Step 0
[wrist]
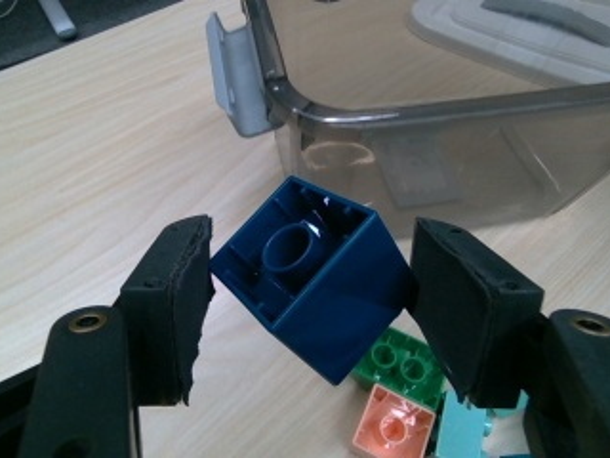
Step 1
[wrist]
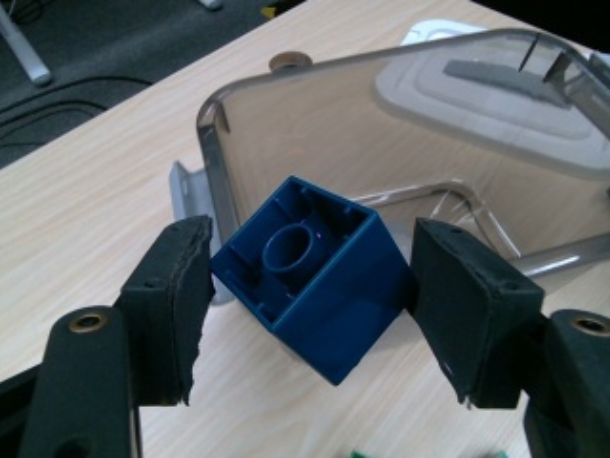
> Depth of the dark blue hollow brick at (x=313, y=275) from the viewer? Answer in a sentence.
The image puts the dark blue hollow brick at (x=313, y=275) at a depth of 9.3 centimetres.
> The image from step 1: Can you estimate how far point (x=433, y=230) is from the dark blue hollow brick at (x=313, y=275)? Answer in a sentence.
Going straight from the dark blue hollow brick at (x=313, y=275) to point (x=433, y=230) covers 3.0 centimetres.
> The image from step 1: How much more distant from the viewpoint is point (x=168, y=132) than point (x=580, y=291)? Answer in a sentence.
Point (x=168, y=132) is more remote from the camera than point (x=580, y=291) by 9.1 centimetres.
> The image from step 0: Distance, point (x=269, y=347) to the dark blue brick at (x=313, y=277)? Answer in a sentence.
The distance from point (x=269, y=347) to the dark blue brick at (x=313, y=277) is 16.9 centimetres.
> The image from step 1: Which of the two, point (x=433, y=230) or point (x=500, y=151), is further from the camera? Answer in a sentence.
Depth comparison of point (x=433, y=230) and point (x=500, y=151): the farther is point (x=500, y=151).
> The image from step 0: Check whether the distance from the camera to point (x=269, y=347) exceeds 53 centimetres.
no
